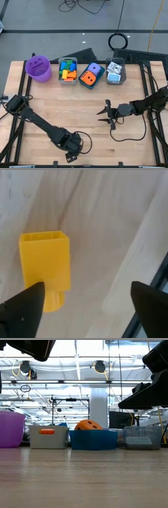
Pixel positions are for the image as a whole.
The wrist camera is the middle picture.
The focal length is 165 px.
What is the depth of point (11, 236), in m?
0.12
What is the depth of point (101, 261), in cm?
15.0
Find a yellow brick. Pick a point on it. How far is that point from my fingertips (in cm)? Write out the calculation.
Where the fingertips would meet: pixel (86, 286), depth ≈ 11.0 cm
Yellow brick: pixel (45, 269), depth ≈ 10.5 cm
Ahead = object depth - fingertip depth = 10.5 - 11.0 = -0.5 cm
Right of the fingertips ≈ -2.6 cm
Down from the fingertips ≈ -1.2 cm
Straight-line distance = √(ahead² + right² + down²) = √((-0.5)² + (-2.6)² + (-1.2)²) = 2.9 cm
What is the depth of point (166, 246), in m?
0.16
